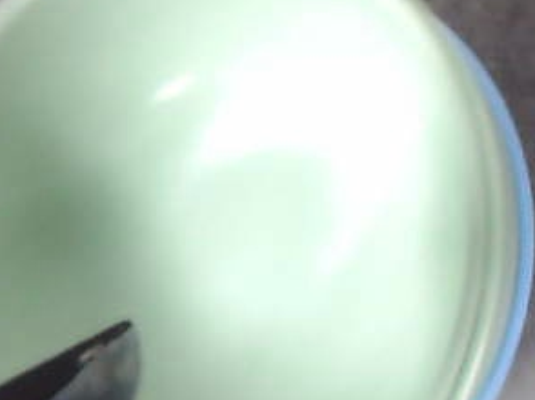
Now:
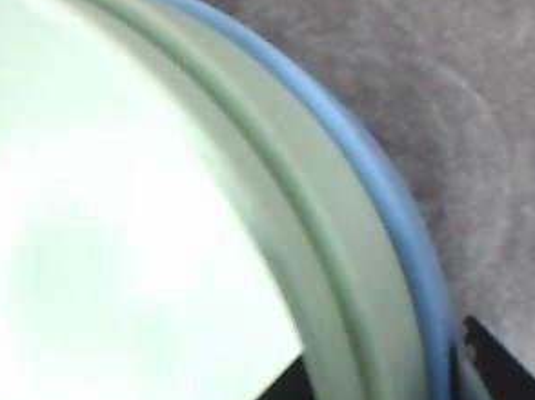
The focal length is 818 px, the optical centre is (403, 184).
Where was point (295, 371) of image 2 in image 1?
on the gripper
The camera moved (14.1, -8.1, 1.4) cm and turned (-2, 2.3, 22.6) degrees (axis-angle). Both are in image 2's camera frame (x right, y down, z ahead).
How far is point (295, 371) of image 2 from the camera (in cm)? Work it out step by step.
Match in image 1: it moves with the camera, so can't triangulate
Depth by eye: about 10.9 cm
